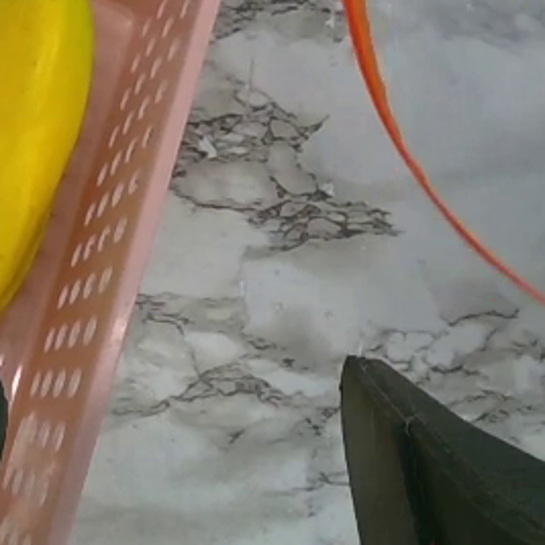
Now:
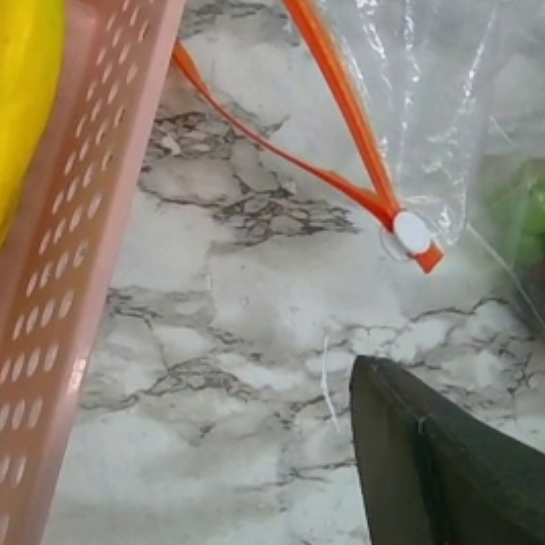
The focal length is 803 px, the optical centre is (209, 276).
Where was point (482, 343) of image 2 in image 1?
[523, 348]
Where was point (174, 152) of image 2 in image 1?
[210, 155]
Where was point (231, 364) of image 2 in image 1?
[263, 370]
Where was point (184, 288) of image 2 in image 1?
[217, 294]
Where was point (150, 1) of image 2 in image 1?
[181, 13]
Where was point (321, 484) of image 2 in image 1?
hidden
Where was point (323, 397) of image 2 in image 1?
hidden
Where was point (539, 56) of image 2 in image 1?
out of view
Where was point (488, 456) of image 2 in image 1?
on the gripper
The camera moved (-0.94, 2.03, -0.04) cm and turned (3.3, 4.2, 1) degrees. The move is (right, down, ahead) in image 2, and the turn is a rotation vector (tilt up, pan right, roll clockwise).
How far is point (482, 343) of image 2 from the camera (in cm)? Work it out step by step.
Match in image 1: (523, 348)
Lens distortion: small
Without the rotation = (523, 348) rotated by (-3.3, -4.2, -1) degrees = (460, 388)
Parallax in y = 388 − 343 = 45 px
Pixels from centre = 388 − 276 = 112 px
Depth = (focal length × move down − pixels from centre × move ahead) / parallax = (803 × 2.03 − 112 × (-0.04)) / 45 = (1630.09 − (-4.48)) / 45 = 1634.57 / 45 = 36.3 cm
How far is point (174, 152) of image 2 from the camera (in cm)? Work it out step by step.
Match in image 1: (210, 155)
Lens distortion: small
Without the rotation = (210, 155) rotated by (-3.3, -4.2, -1) degrees = (150, 202)
Parallax in y = 202 − 152 = 50 px
Pixels from centre = 202 − 276 = -74 px
Depth = (focal length × move down − pixels from centre × move ahead) / parallax = (803 × 2.03 − (-74) × (-0.04)) / 50 = (1630.09 − 2.96) / 50 = 1627.13 / 50 = 32.5 cm
